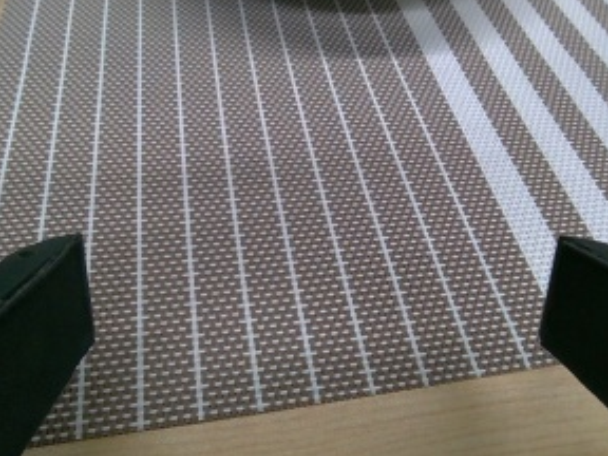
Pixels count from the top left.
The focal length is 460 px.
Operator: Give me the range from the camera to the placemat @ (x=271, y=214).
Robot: Roughly 12.8 cm from the viewpoint.
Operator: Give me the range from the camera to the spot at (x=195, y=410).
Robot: Roughly 9.9 cm from the viewpoint.
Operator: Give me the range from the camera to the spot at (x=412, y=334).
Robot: Roughly 11.4 cm from the viewpoint.
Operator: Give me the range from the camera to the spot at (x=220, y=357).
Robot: Roughly 10.6 cm from the viewpoint.
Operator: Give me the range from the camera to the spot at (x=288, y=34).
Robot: Roughly 17.1 cm from the viewpoint.
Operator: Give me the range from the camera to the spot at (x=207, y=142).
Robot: Roughly 14.0 cm from the viewpoint.
